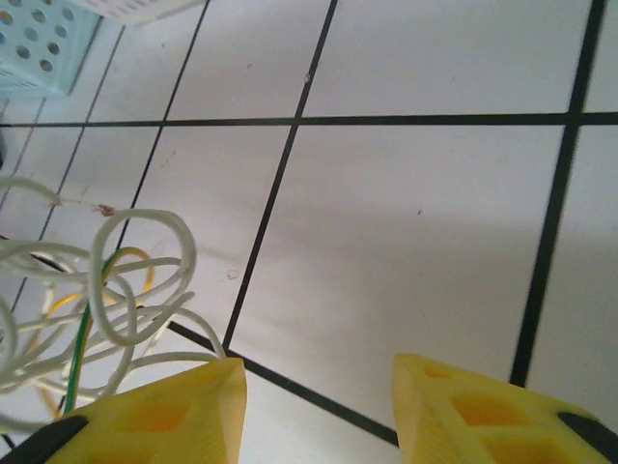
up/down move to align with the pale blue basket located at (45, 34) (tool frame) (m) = 0.081 up
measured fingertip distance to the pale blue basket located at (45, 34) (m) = 0.334
